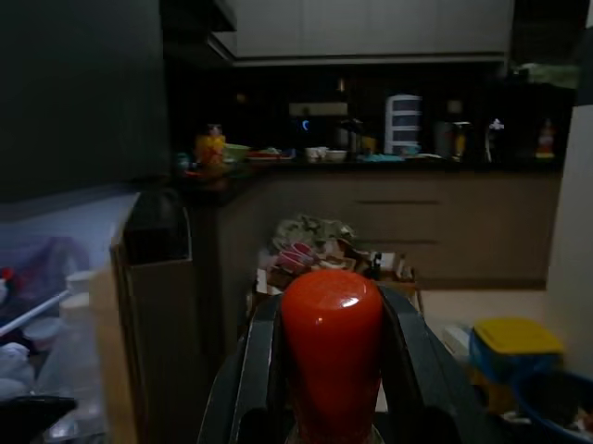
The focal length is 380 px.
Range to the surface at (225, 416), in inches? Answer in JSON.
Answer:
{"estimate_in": 3}
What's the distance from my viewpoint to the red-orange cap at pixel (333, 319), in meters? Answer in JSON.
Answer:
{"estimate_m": 0.08}
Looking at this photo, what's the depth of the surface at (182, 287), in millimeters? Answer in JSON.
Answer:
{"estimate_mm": 373}
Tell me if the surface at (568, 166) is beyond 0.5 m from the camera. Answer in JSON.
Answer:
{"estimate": true}
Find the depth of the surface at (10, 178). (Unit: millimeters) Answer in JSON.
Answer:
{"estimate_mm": 405}
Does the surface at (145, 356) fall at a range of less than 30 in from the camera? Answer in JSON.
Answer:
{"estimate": true}
